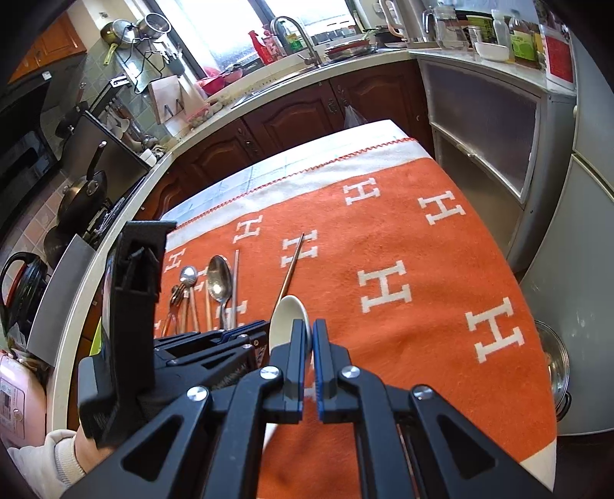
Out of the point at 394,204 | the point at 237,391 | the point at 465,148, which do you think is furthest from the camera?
the point at 465,148

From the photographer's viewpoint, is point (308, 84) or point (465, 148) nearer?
point (465, 148)

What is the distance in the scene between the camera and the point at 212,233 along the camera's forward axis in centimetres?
38.2

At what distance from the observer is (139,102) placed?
703mm

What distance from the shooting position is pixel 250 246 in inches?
12.40

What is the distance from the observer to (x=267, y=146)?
0.859 metres

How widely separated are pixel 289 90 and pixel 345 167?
23.96 inches

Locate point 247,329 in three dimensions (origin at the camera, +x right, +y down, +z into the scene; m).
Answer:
(-0.051, 0.055, 0.191)

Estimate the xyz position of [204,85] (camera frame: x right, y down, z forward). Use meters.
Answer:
(-0.604, -1.049, 0.980)

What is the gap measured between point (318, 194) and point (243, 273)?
152 millimetres

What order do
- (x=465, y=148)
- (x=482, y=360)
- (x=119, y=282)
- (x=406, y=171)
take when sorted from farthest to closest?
(x=465, y=148) → (x=406, y=171) → (x=482, y=360) → (x=119, y=282)

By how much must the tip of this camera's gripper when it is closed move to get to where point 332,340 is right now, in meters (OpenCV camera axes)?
(0.020, 0.028, 0.064)

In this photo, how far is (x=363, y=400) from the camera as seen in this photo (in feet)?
0.208

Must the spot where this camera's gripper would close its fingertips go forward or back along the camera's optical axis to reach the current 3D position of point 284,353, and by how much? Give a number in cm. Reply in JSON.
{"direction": "back", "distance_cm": 3.7}

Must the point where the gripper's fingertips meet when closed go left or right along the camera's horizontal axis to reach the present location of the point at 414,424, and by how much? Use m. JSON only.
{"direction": "right", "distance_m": 0.033}

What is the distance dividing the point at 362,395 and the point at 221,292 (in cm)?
24.1

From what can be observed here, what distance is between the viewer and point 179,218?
1.674ft

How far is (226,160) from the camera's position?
2.900ft

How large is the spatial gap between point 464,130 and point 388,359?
77.7cm

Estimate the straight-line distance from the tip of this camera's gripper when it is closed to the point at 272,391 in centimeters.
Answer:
5.9

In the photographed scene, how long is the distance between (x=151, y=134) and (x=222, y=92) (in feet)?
1.609

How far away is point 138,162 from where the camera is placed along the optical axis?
0.729 m

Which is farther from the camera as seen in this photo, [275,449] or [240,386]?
[275,449]

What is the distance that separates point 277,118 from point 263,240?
2.315 feet

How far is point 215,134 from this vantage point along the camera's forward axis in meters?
0.787

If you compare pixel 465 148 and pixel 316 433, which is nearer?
pixel 316 433

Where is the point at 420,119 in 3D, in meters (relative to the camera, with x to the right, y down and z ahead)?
(0.480, -0.615, 0.775)
